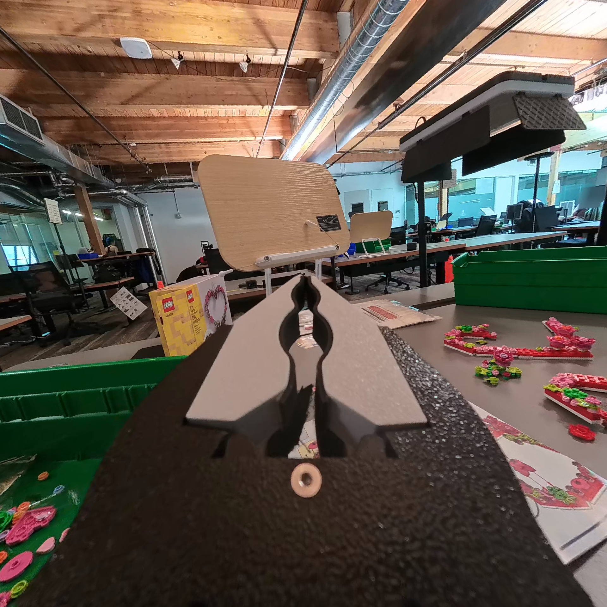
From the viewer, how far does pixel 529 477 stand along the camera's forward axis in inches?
7.62

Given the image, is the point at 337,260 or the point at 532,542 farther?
the point at 337,260

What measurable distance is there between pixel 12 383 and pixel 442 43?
335.5 cm

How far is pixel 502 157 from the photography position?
63.9 centimetres

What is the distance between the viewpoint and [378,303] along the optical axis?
2.258ft

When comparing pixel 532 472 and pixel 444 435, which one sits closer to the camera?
pixel 444 435

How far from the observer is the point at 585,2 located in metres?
3.204

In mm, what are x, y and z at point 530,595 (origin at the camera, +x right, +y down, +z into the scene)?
(33, 43, 38)

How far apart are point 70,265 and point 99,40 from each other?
328.2 centimetres

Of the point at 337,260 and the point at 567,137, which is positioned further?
the point at 567,137

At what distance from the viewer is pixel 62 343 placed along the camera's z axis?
11.153 feet

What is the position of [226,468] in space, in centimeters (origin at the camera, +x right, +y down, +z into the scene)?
(-1.5, 3.3, 5.1)

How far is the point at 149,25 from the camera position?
8.270 feet

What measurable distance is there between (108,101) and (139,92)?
1.416 ft

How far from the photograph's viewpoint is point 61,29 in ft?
7.758

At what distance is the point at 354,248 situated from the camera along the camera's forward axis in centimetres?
230.1

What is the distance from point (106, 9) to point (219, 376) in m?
4.096
